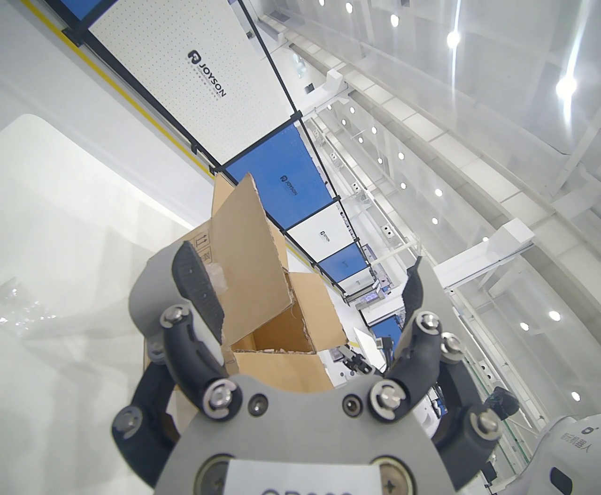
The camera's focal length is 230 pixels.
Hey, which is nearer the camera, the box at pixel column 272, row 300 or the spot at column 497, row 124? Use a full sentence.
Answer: Of the box at pixel column 272, row 300 and the spot at column 497, row 124, nearest the camera position is the box at pixel column 272, row 300.
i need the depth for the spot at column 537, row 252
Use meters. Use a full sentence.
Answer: In this image, the depth of the spot at column 537, row 252 is roughly 4.40 meters.
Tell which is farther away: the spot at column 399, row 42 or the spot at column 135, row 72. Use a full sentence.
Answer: Of the spot at column 399, row 42 and the spot at column 135, row 72, the camera is farther from the spot at column 399, row 42.
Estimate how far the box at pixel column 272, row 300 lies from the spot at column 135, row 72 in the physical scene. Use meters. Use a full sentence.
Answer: The actual distance between the spot at column 135, row 72 and the box at pixel column 272, row 300 is close to 2.49 meters.
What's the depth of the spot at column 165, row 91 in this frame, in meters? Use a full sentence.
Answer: From where the picture was taken, the spot at column 165, row 91 is about 1.87 meters away.
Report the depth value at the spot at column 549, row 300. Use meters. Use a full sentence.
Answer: Measured from the camera, the spot at column 549, row 300 is 4.43 meters away.
